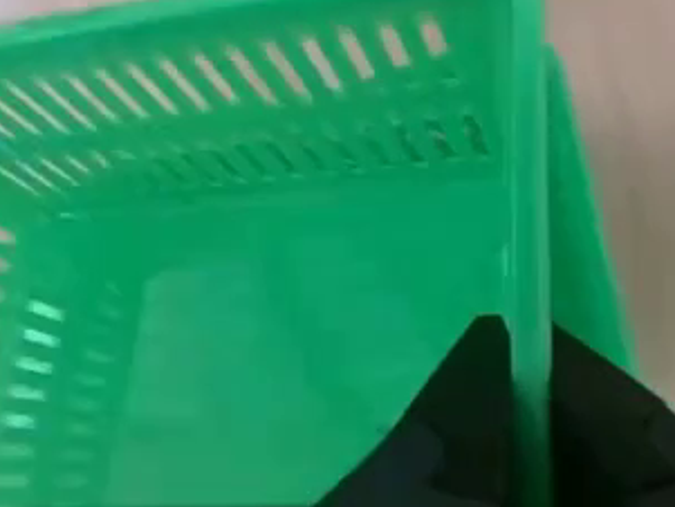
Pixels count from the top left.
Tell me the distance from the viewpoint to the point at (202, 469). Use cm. about 17.8 cm
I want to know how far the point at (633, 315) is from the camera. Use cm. about 18.9 cm
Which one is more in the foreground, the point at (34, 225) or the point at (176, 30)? the point at (176, 30)
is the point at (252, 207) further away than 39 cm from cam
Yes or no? no
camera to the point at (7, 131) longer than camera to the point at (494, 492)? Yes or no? yes
